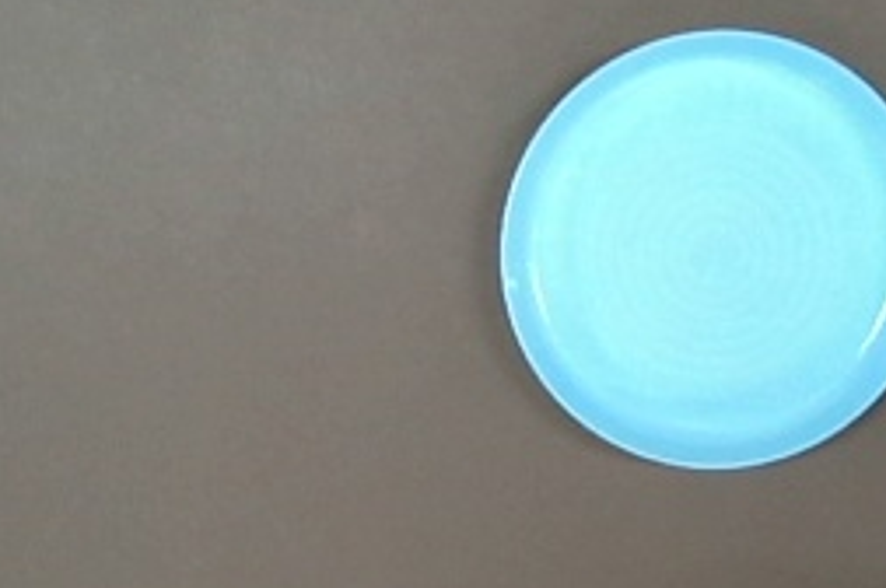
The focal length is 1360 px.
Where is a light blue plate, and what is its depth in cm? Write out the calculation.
Location: (723, 211)
Opposite edges: (719, 33), (719, 467)
Apparent size = 467 - 33 = 434 px
Physical size ≈ 18.5 cm
Distance from the camera = focal length · physical size / apparent size = 1360 · 18.5 / 434 = 58.0 cm
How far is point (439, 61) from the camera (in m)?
0.590
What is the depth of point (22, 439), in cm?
63.4
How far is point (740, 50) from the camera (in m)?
0.570
